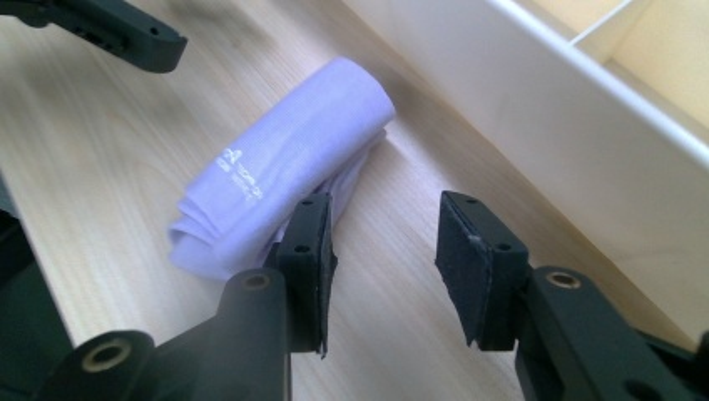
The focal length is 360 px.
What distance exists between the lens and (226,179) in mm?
139

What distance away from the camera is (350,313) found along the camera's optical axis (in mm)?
144

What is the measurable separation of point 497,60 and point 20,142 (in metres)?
0.262

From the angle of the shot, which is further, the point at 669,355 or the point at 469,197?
the point at 469,197

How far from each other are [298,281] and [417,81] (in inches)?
4.83

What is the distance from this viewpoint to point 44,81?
0.222m

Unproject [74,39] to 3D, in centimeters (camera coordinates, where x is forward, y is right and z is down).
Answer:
(22.6, -17.5, -10.1)

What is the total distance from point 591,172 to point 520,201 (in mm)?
47

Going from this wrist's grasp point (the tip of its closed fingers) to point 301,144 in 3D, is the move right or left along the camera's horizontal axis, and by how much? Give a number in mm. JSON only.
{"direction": "left", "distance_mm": 28}

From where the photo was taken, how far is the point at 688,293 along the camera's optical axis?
3.72 inches

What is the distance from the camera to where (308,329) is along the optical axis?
0.241ft

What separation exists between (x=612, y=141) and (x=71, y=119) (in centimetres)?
25.7

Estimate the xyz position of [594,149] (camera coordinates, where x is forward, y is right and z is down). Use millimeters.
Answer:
(85, 57, -12)

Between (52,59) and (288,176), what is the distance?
205 mm

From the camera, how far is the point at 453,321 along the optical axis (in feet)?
0.443

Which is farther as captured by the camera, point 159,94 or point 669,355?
point 159,94

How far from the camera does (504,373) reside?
127 mm

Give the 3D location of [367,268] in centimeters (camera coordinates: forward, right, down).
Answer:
(14.8, 0.5, 2.8)

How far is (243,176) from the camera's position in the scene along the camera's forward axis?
137 mm

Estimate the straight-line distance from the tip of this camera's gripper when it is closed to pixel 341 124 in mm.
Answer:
42

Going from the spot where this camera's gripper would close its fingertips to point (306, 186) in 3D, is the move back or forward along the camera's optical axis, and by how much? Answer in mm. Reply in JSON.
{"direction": "forward", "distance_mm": 22}

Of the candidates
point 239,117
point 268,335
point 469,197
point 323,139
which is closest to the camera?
point 268,335

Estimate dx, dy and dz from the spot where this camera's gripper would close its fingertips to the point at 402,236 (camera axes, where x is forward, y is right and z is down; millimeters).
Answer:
(35, 11, 8)

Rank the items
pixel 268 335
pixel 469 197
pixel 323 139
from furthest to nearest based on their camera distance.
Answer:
pixel 323 139
pixel 469 197
pixel 268 335

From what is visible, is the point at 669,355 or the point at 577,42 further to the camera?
the point at 577,42

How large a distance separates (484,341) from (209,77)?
18.2cm

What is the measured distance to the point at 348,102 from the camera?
0.441 ft
